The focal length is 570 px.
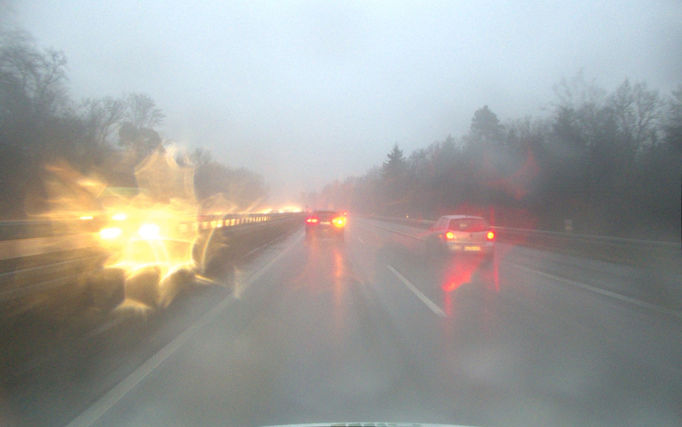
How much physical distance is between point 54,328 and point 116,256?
3656 millimetres

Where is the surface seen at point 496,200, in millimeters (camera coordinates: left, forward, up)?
(-4218, 16153, 256)

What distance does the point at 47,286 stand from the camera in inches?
257

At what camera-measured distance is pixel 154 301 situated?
8170 millimetres

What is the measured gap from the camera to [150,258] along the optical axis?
11.1 meters

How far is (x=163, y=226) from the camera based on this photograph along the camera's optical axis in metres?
13.6

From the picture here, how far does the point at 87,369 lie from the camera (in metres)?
5.90

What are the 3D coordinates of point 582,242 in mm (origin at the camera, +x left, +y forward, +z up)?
(-9779, 23755, -1265)

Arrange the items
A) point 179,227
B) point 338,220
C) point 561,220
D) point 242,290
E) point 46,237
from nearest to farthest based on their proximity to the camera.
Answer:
point 46,237
point 242,290
point 179,227
point 561,220
point 338,220

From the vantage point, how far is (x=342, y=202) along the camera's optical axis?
2584 cm

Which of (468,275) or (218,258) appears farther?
(468,275)

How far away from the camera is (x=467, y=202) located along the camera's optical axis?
16.3m

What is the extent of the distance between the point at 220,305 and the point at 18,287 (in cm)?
323

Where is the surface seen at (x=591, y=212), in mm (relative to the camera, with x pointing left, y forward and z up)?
(-9463, 22188, -85)

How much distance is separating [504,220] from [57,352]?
12908 mm

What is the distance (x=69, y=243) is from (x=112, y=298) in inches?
42.0

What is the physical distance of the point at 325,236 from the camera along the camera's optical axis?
84.8 ft

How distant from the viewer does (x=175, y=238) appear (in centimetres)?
1500

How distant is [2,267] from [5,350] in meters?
2.58

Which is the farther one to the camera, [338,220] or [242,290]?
[338,220]

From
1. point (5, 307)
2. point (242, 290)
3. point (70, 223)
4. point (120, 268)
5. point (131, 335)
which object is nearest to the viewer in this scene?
point (5, 307)

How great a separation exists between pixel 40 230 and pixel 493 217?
12030 mm
